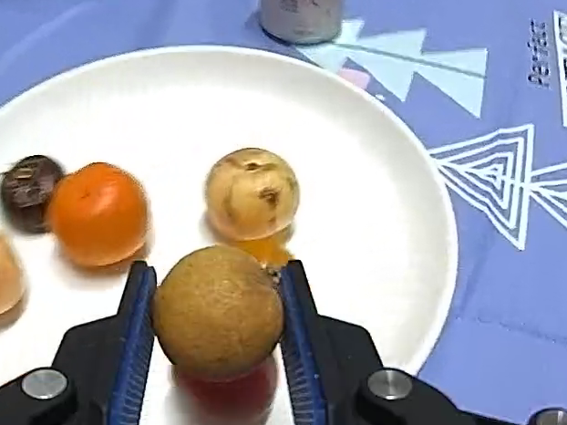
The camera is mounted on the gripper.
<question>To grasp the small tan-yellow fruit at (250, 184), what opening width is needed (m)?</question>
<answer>0.04 m or so.</answer>
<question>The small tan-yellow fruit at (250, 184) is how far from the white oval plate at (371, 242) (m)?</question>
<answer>approx 0.07 m</answer>
